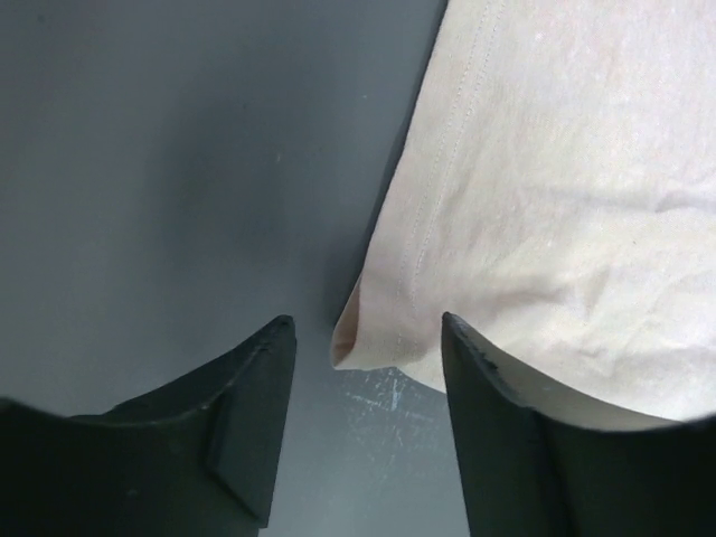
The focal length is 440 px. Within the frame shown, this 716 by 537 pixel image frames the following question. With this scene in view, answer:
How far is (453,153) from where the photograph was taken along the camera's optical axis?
0.17 metres

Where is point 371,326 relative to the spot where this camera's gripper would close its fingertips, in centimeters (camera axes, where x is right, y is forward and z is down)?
(0.2, 1.4, 0.2)

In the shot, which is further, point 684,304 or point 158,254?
point 684,304

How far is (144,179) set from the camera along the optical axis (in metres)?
0.15

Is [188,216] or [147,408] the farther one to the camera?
[188,216]

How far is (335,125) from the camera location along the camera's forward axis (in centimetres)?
16.1

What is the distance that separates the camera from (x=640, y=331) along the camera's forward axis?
20.6cm

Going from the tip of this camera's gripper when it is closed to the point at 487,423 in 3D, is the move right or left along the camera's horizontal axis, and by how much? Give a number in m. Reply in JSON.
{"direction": "right", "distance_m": 0.025}

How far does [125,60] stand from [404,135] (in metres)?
0.10

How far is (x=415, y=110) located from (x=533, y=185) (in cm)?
5.9

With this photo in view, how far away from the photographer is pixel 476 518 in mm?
101

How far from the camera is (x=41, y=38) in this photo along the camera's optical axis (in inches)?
5.36

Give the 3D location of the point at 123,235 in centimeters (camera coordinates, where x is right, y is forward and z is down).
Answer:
(-8.3, 15.0, -1.2)

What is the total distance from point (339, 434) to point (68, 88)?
0.16 m

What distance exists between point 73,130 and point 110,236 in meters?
0.04

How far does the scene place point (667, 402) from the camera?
0.711ft

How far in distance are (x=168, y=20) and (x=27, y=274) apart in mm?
97

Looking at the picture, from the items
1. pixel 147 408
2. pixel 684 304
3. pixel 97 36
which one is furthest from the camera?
pixel 684 304

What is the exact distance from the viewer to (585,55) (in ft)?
0.59

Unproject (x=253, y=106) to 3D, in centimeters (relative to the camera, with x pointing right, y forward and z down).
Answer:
(-3.9, 15.4, -5.7)

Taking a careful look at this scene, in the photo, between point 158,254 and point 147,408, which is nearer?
point 147,408

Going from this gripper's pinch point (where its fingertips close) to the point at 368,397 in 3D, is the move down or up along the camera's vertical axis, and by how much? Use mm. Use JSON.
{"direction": "down", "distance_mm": 34}

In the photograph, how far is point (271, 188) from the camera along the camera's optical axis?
15.9cm

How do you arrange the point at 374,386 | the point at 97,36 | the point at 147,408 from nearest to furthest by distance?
1. the point at 147,408
2. the point at 97,36
3. the point at 374,386

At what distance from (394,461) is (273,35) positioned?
174mm

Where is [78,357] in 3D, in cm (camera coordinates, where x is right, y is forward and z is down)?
(-10.0, 15.2, 3.1)

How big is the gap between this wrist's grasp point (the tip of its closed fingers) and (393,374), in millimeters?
42
